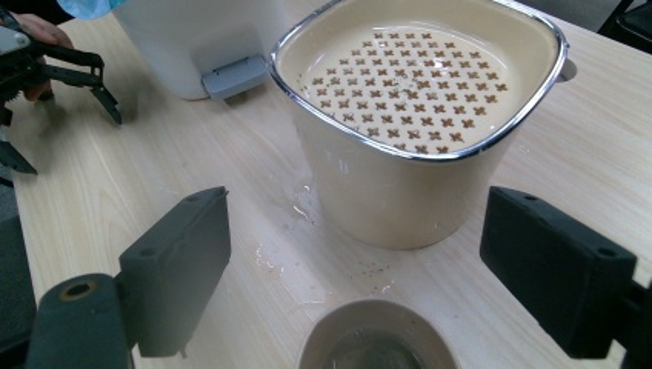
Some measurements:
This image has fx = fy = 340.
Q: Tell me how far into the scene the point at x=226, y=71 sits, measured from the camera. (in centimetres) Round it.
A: 36 centimetres
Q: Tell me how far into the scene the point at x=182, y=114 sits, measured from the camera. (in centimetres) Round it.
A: 37 centimetres
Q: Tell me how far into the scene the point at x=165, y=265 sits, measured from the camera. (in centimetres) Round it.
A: 6 centimetres
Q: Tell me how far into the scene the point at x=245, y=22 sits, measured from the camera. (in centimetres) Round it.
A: 33 centimetres
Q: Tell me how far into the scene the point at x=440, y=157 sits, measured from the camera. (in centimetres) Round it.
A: 15 centimetres
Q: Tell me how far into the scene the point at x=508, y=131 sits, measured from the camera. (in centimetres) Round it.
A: 15 centimetres
